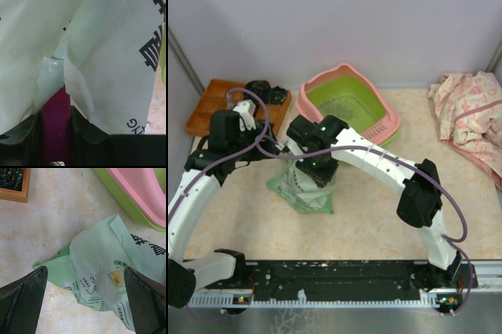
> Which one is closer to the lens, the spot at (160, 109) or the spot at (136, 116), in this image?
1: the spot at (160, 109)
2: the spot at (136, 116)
2
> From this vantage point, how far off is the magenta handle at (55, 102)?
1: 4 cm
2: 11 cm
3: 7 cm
2
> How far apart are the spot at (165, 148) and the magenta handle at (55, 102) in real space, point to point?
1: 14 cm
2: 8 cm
2
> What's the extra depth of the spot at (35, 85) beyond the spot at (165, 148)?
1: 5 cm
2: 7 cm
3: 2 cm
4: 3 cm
2
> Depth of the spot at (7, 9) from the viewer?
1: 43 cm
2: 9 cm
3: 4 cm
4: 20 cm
2
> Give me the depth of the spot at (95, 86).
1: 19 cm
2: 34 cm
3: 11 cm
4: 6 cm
3
